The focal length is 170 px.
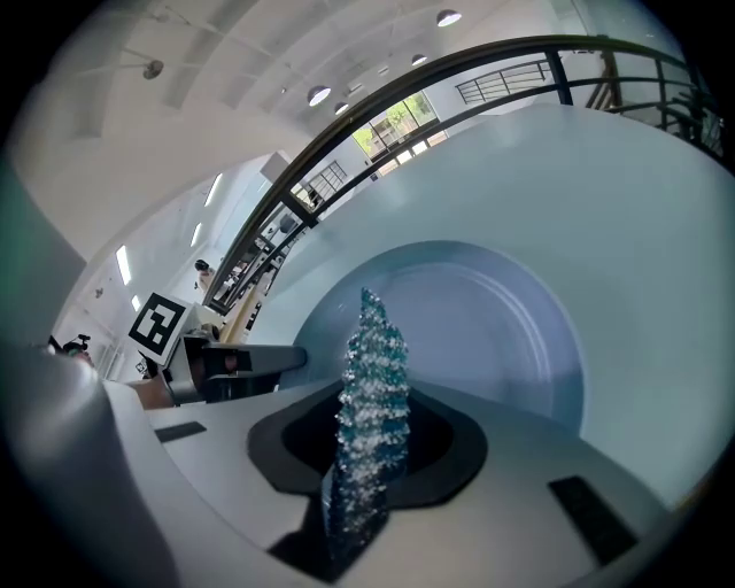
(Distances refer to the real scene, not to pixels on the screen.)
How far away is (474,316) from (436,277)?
5.3 cm

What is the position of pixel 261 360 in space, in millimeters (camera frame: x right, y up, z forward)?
(-109, -68, 150)

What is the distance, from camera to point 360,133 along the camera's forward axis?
4345 millimetres

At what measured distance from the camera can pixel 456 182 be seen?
0.868 ft

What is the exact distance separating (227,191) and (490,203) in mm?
6270

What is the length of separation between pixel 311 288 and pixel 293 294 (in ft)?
0.274

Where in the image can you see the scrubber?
(370, 402)

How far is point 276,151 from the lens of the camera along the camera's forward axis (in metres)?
3.280

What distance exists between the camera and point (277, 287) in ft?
1.793

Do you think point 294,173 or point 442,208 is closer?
point 442,208

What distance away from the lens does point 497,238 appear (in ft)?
0.503

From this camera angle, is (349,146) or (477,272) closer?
(477,272)

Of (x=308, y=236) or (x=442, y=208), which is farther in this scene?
(x=308, y=236)

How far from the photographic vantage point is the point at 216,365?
122mm

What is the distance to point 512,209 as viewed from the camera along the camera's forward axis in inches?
6.22

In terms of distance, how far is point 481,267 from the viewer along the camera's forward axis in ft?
0.415

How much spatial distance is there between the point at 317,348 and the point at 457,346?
0.154m

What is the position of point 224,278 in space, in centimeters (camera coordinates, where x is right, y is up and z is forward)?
(-115.2, 10.7, 113.1)
